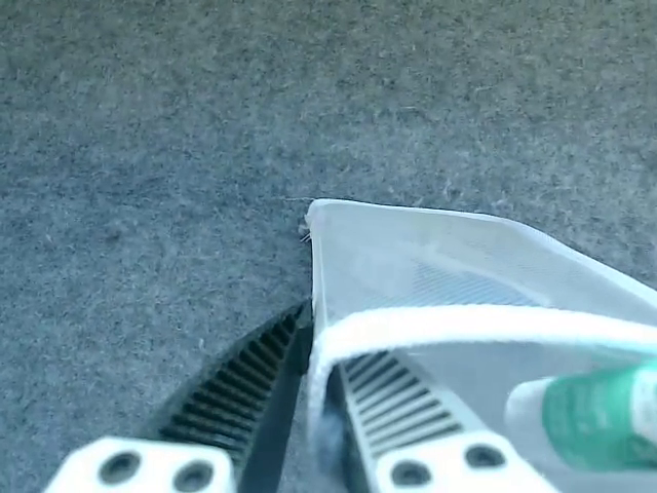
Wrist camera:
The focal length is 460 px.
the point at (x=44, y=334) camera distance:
0.280m.
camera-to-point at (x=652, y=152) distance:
0.302m.
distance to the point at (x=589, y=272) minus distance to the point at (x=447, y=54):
-0.050m.
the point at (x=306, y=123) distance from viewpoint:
0.308m.
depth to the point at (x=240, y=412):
0.092m.
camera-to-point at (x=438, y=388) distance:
0.094m.
